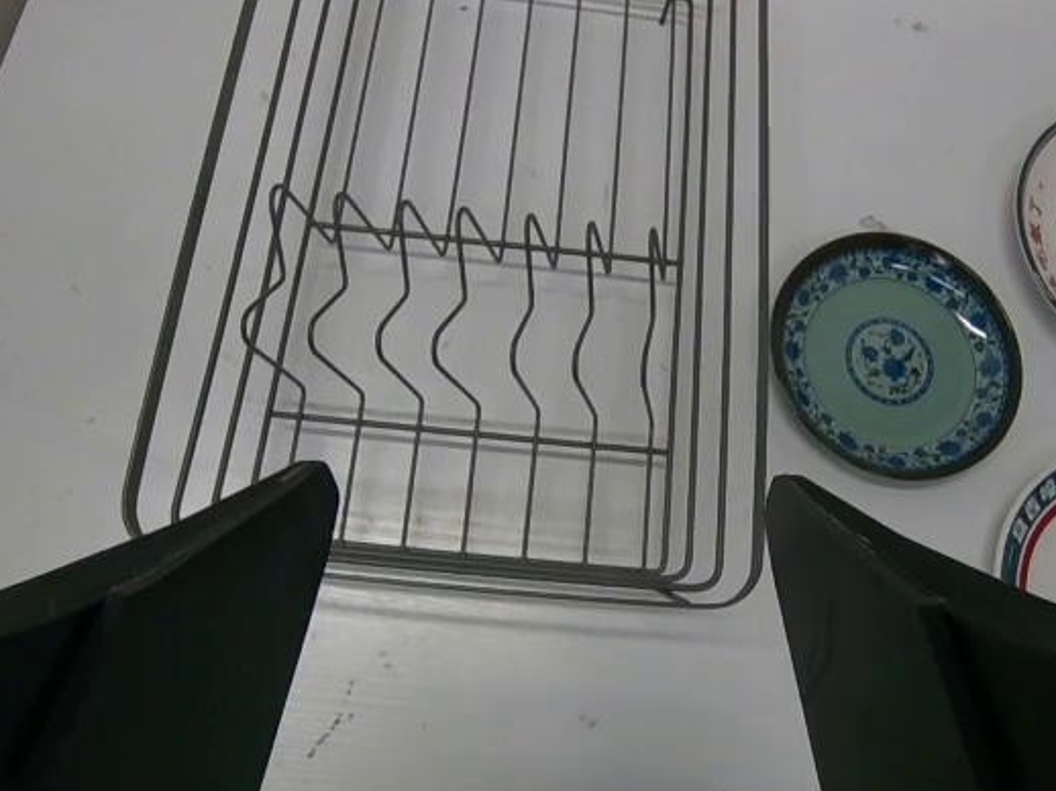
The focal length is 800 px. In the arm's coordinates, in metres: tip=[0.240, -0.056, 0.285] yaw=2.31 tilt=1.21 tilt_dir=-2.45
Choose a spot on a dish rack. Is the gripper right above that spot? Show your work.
Dish rack: at (471, 284)
Spot straight below the gripper: (501, 601)
Error right in the picture ≈ -0.024 m
Error up in the picture ≈ 0.177 m
Picture right, in the arm's axes = (cos(yaw), sin(yaw)) = (cos(2.31), sin(2.31)) = (-0.674, 0.739)
Picture up, in the arm's axes = (-sin(yaw), cos(yaw)) = (-0.739, -0.674)
Move = error right × picture right + error up × picture up = -0.024 × (-0.674, 0.739) + 0.177 × (-0.739, -0.674) = (-0.115, -0.137) m
Goal = tip + move = (0.240, -0.056) + (-0.115, -0.137) = (0.125, -0.193) m
Distance to move = √((-0.115)² + (-0.137)²) = 0.179 m
Lined up (within 0.02 m)? 0.179 ≥ 0.02, so no
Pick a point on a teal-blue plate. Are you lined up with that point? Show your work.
Teal-blue plate: at (893, 345)
Spot straight below the gripper: (501, 601)
Error right in the picture ≈ 0.225 m
Error up in the picture ≈ 0.149 m
Picture right, in the arm's axes = (cos(yaw), sin(yaw)) = (cos(2.31), sin(2.31)) = (-0.674, 0.739)
Picture up, in the arm's axes = (-sin(yaw), cos(yaw)) = (-0.739, -0.674)
Move = error right × picture right + error up × picture up = 0.225 × (-0.674, 0.739) + 0.149 × (-0.739, -0.674) = (-0.262, 0.066) m
Goal = tip + move = (0.240, -0.056) + (-0.262, 0.066) = (-0.022, 0.010) m
Distance to move = √((-0.262)² + 0.066²) = 0.270 m
Lined up (within 0.02 m)? 0.270 ≥ 0.02, so no
